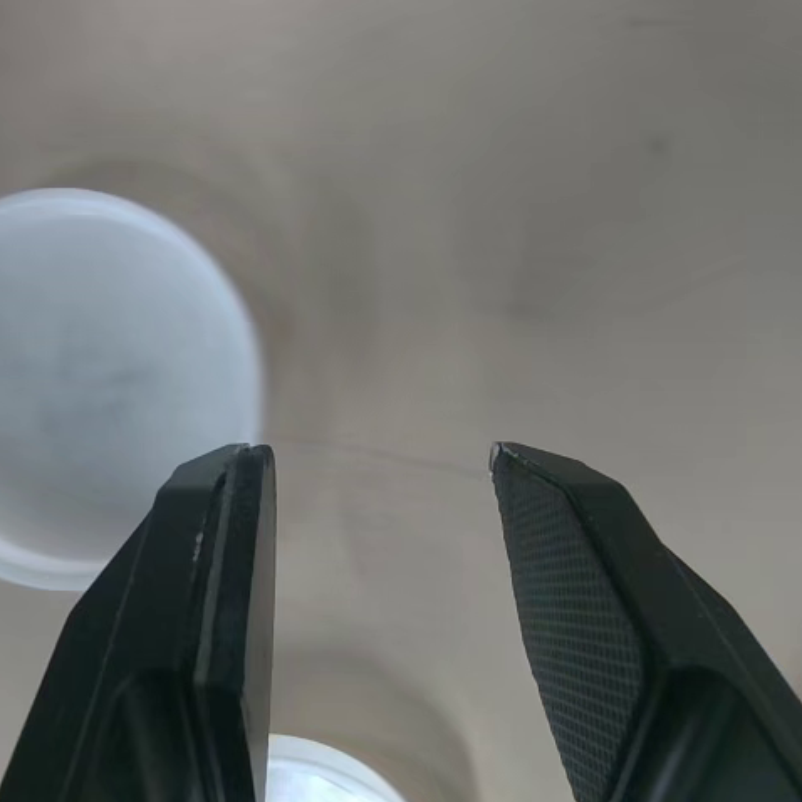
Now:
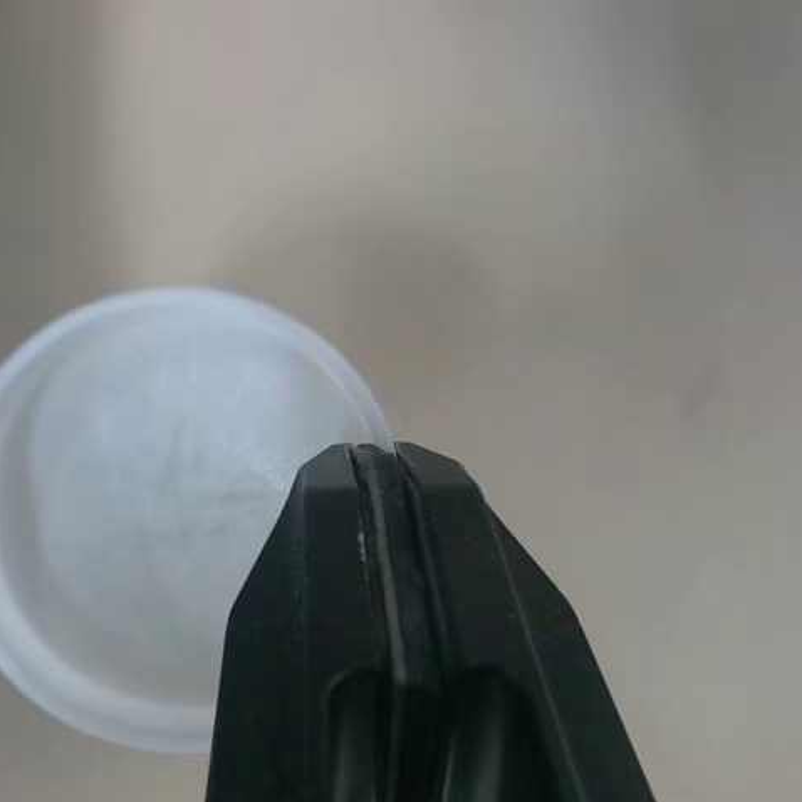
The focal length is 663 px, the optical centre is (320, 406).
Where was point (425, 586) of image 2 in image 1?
on the gripper
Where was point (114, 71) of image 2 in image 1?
out of view
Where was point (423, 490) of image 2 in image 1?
on the gripper
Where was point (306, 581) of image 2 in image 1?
on the gripper
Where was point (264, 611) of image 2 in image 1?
on the gripper
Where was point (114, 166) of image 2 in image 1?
out of view
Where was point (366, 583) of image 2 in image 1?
on the gripper
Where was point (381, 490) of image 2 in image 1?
on the gripper
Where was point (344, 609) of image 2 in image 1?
on the gripper
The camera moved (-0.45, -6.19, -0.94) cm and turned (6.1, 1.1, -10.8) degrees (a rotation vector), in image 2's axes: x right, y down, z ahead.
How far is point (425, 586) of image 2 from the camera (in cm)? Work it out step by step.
In image 1: it moves with the camera, so can't triangulate
Depth ≈ 6.4 cm
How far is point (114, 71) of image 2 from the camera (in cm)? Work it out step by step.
In image 1: out of view, so can't triangulate
Depth ≈ 13.1 cm
